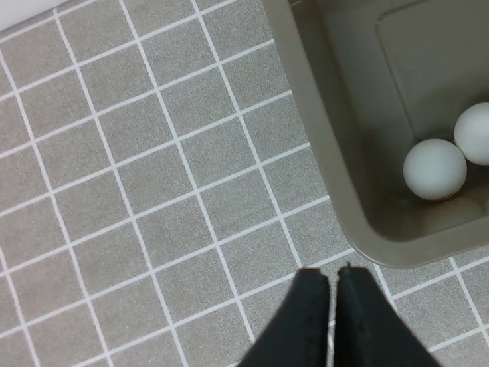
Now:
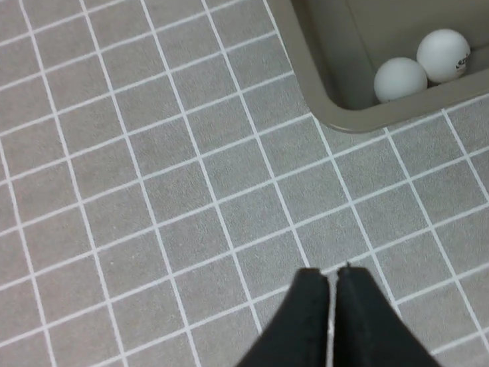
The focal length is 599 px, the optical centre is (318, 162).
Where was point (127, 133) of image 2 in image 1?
[133, 216]
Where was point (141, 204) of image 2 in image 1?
[154, 300]
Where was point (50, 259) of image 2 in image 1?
[61, 363]
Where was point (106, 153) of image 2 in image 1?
[112, 239]
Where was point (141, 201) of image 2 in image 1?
[154, 297]
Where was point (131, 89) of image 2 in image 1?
[135, 162]
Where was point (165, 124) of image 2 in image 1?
[176, 204]
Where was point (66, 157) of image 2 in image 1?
[67, 245]
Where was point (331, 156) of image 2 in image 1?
hidden
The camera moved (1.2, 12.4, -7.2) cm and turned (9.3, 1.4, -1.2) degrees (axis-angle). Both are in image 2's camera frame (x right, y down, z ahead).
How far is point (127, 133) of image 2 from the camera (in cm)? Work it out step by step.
In image 1: (133, 216)
Lens distortion: small
With the camera's turn undone = (133, 216) rotated by (-9.3, -1.4, 1.2) degrees = (109, 313)
Disparity in y = 313 - 133 = 180 px
Pixels from centre = 313 - 162 = 151 px
Depth = (focal length · move down - pixels from centre · move ahead) / disparity = (599 · 12.4 - 151 · (-7.2)) / 180 = (7427.6 - (-1087.2)) / 180 = 8514.8 / 180 = 47.3 cm
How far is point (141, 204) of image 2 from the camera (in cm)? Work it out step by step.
In image 1: (154, 300)
Lens distortion: small
With the camera's turn undone = (154, 300) rotated by (-9.3, -1.4, 1.2) degrees = (125, 405)
Disparity in y = 405 - 204 = 201 px
Pixels from centre = 405 - 162 = 243 px
Depth = (focal length · move down - pixels from centre · move ahead) / disparity = (599 · 12.4 - 243 · (-7.2)) / 201 = (7427.6 - (-1749.6)) / 201 = 9177.2 / 201 = 45.7 cm
